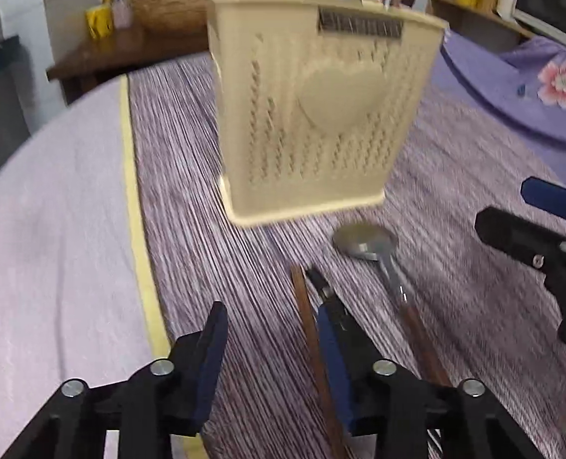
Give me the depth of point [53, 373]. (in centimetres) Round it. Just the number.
13
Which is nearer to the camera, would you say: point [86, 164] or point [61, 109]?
point [86, 164]
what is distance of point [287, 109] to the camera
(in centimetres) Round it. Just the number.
16
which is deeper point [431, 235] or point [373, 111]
point [431, 235]
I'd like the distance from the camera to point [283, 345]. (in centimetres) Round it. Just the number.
17
